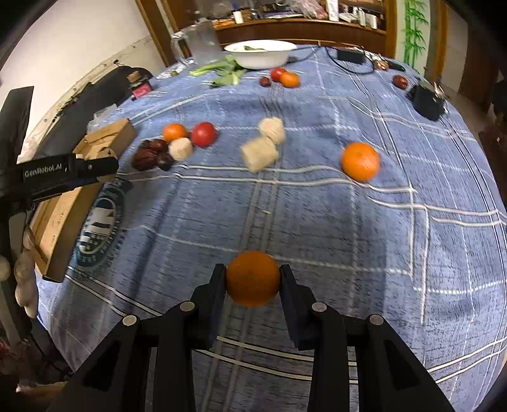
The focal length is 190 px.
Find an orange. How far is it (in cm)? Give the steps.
Pixel: (252, 278)
Opposite edges: (253, 250), (253, 306)
Apparent size = 306 − 250 = 56 px
Actual size ≈ 3.2 cm
Depth = focal length × actual size / apparent size = 190 × 3.2 / 56 = 10.9 cm
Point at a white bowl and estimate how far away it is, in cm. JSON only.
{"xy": [275, 53], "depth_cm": 27.0}
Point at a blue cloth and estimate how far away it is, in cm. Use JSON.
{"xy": [411, 245], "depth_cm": 12.0}
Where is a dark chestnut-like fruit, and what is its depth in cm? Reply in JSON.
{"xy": [145, 157], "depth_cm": 21.5}
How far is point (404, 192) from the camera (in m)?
0.132
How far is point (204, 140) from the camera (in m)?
0.212
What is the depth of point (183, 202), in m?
0.188
